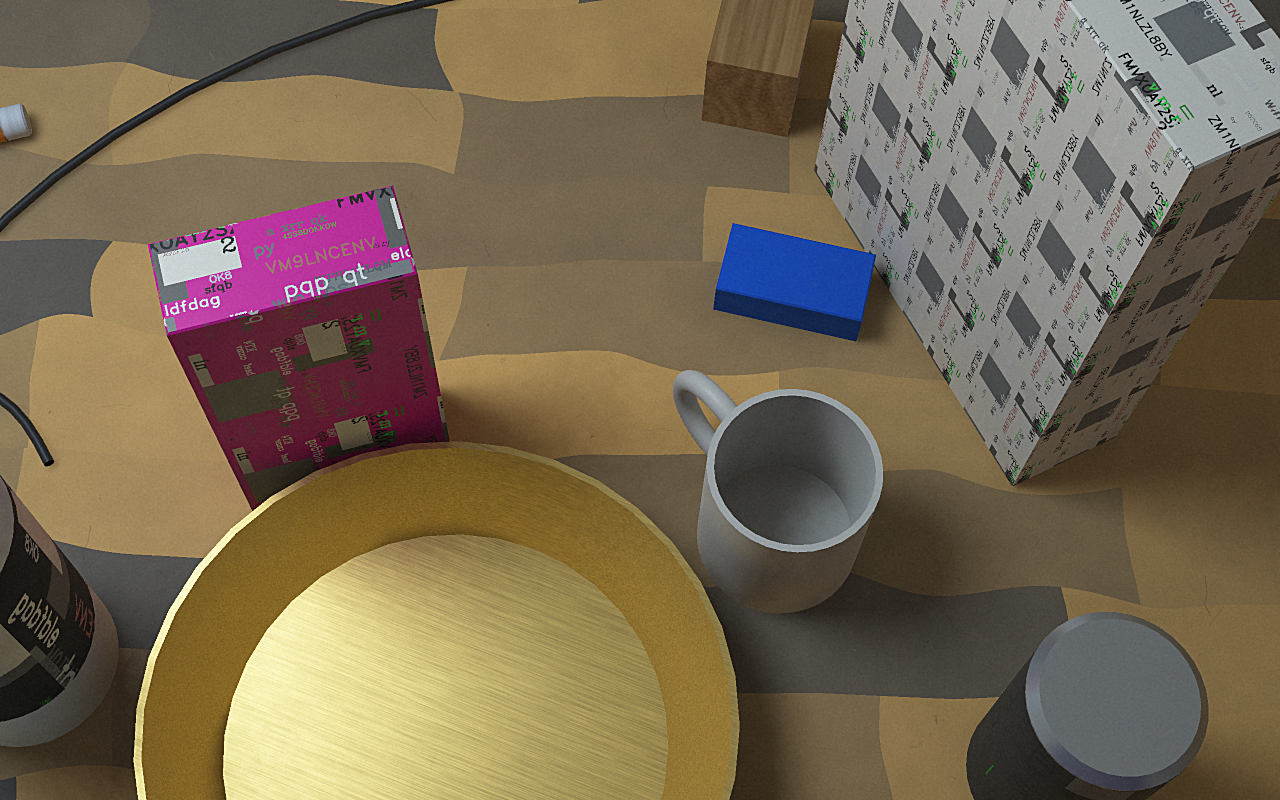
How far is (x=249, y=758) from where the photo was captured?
73.4cm

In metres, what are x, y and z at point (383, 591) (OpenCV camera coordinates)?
(-0.112, 0.083, 0.766)

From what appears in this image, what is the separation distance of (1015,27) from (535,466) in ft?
0.89

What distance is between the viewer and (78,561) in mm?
773

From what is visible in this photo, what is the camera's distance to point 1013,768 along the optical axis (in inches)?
26.34

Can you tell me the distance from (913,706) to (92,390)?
15.58 inches

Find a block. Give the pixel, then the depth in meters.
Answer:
[794,282], 0.815 meters

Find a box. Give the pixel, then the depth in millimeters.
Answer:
[303,337], 655 millimeters

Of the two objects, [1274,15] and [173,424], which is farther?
[1274,15]

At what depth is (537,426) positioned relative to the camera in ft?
2.64

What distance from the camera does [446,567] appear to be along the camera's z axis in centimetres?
77.2

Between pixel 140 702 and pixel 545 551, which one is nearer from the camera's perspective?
pixel 140 702

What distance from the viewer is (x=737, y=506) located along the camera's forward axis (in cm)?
78.7

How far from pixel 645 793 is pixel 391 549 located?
0.15 m

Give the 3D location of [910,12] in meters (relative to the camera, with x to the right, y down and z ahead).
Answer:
(0.107, -0.153, 0.695)

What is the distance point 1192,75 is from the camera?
57.2 centimetres

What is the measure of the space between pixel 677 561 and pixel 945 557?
0.428 ft

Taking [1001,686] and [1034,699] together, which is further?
[1001,686]

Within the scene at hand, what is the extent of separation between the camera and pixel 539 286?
2.742 feet
